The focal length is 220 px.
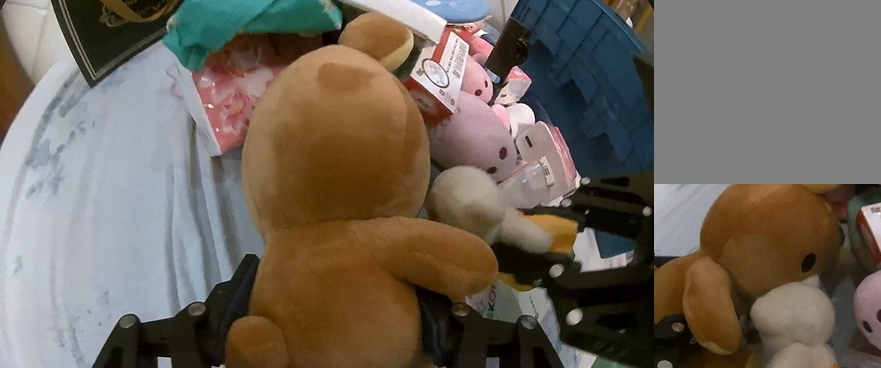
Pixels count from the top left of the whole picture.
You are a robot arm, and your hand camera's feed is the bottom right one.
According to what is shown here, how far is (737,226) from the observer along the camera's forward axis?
0.123 meters

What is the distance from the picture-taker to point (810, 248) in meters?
0.128

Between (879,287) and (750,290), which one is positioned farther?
(750,290)

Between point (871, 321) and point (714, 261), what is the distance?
0.314 feet

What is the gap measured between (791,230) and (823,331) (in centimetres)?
5.9

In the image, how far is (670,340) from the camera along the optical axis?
99 millimetres

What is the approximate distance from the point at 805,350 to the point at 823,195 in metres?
0.099

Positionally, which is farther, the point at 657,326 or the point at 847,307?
the point at 847,307

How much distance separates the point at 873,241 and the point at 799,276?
54 millimetres

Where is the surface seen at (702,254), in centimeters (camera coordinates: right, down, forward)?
(-4.3, -1.6, 14.0)

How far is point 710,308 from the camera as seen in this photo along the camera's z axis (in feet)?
0.340

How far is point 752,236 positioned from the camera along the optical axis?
0.395 feet

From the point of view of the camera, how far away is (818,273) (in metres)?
0.140

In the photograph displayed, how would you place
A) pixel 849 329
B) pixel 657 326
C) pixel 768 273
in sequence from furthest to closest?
pixel 849 329, pixel 768 273, pixel 657 326

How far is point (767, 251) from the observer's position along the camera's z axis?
0.122 meters

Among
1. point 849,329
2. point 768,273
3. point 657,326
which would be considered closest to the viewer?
point 657,326

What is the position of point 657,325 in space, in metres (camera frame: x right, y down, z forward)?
(-0.059, 0.022, 0.101)

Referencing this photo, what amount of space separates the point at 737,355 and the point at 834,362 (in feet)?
0.191

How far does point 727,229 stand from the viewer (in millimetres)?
127

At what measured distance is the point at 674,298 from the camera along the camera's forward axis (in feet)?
0.400

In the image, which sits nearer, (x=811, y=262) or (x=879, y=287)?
(x=879, y=287)

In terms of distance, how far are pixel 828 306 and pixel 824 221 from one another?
5.5 cm

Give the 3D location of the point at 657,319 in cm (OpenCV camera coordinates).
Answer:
(-6.8, 2.2, 11.8)
